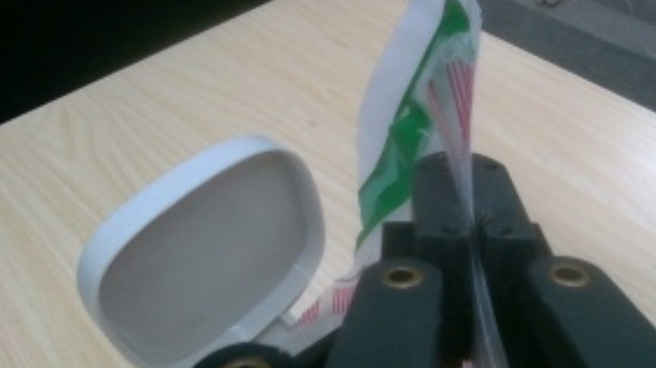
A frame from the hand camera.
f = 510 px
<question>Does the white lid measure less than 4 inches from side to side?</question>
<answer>Yes.</answer>
